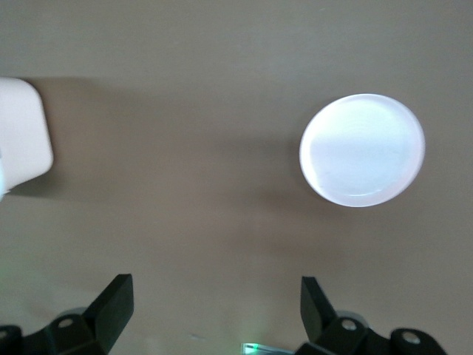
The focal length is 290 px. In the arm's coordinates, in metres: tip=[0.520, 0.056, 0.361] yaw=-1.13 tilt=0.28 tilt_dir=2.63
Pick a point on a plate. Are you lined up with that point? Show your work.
Plate: pixel (362, 150)
Going straight down, the gripper lands at: (277, 156)
Offset right in the picture ~ 0.139 m
Offset up in the picture ~ 0.016 m
Picture right, in the arm's axes = (cos(yaw), sin(yaw)) = (cos(-1.13), sin(-1.13)) = (0.427, -0.904)
Picture up, in the arm's axes = (-sin(yaw), cos(yaw)) = (0.904, 0.427)
Move = offset right * picture right + offset up * picture up = 0.139 * (0.427, -0.904) + 0.016 * (0.904, 0.427) = (0.074, -0.119) m
New position = tip + move = (0.520, 0.056) + (0.074, -0.119) = (0.594, -0.063) m
Length of the move = sqrt(0.074**2 + (-0.119)**2) = 0.140 m
Lined up (within 0.02 m)? 0.140 >= 0.02, so no
